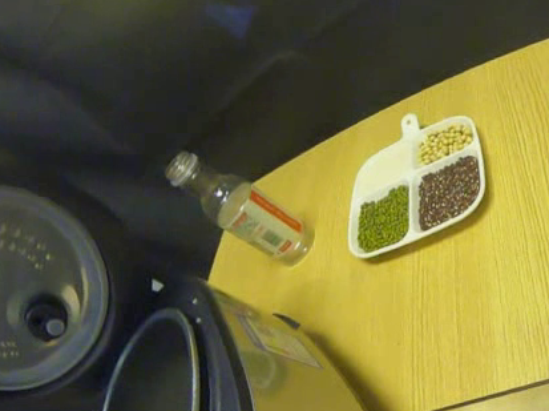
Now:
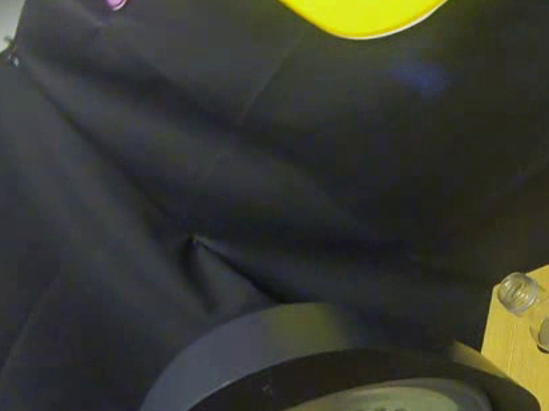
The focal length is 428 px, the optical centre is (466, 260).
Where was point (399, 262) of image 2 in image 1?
[153, 175]
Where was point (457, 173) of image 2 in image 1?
[185, 86]
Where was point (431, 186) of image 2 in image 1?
[166, 100]
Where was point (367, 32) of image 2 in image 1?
out of view
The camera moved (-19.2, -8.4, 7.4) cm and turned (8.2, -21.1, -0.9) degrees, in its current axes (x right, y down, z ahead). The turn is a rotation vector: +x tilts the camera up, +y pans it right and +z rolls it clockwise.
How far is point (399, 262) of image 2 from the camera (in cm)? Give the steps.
In image 1: (153, 175)
Lens distortion: too large to triangulate
Depth ~ 70.5 cm
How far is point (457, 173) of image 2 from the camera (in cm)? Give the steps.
In image 1: (185, 86)
Lens distortion: too large to triangulate
Depth ~ 55.2 cm
